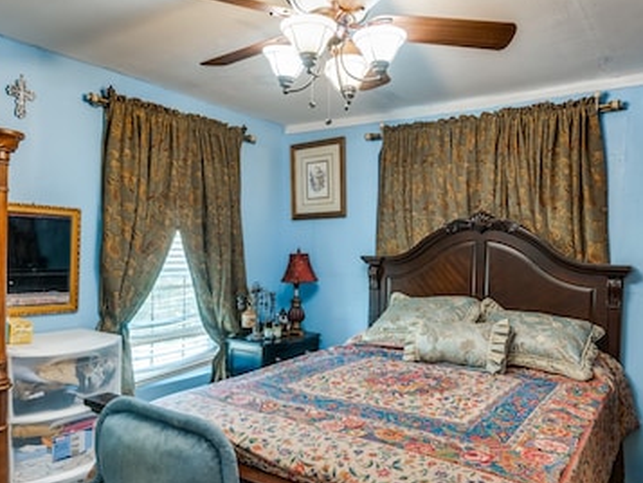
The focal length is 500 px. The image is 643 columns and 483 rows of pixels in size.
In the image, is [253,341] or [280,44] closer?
[280,44]

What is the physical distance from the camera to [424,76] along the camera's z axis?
3.05 metres

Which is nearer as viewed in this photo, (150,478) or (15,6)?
(150,478)

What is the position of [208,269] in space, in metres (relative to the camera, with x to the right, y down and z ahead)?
(-0.84, 0.22, 3.71)

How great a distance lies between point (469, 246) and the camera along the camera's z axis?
338 cm

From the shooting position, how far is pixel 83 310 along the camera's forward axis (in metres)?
3.01

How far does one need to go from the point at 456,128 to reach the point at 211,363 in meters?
2.50

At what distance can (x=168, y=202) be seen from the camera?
3.41 m

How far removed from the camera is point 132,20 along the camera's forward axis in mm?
2460

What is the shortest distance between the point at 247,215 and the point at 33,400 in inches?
81.9

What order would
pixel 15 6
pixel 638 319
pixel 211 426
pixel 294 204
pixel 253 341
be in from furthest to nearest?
pixel 294 204
pixel 253 341
pixel 638 319
pixel 15 6
pixel 211 426

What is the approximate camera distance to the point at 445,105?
3.60m

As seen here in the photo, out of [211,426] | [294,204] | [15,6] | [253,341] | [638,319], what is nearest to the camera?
[211,426]

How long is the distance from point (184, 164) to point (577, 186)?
2.59m

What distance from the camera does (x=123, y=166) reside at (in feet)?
10.3

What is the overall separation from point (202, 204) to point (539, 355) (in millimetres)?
2463

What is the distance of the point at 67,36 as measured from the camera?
2.67 m

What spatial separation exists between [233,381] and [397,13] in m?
1.90

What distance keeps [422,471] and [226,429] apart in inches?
29.2

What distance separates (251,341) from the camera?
3.60 meters

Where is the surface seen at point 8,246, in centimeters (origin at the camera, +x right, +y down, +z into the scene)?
(-162, 3, 263)

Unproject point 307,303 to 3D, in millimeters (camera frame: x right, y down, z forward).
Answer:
(-117, 551, 4284)

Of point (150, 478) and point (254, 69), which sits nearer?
point (150, 478)
